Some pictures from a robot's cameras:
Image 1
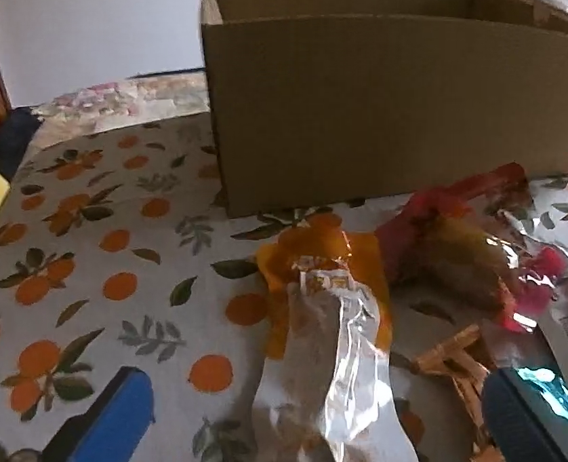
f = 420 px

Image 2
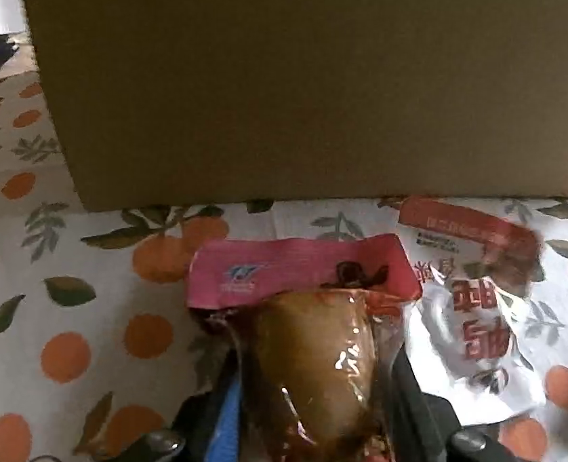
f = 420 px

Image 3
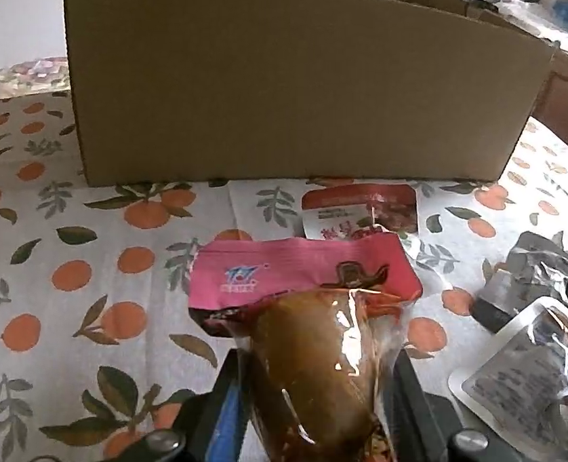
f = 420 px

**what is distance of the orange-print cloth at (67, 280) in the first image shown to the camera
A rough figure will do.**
23 centimetres

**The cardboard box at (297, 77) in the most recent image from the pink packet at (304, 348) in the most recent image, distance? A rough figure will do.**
16 centimetres

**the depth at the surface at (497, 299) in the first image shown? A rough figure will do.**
18 centimetres

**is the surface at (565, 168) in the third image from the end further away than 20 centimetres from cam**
yes

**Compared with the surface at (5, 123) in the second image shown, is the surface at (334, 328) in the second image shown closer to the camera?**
yes

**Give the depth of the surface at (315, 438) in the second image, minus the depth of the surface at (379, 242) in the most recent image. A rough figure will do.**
-6 centimetres

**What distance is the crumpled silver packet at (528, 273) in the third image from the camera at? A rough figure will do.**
20 centimetres

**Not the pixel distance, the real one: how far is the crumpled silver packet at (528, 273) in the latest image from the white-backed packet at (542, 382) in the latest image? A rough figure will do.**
7 centimetres

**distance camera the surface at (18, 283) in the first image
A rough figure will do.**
23 centimetres

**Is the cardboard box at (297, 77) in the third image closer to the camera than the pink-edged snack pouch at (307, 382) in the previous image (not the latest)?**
no

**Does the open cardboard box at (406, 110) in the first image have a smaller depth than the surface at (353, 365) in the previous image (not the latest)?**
no

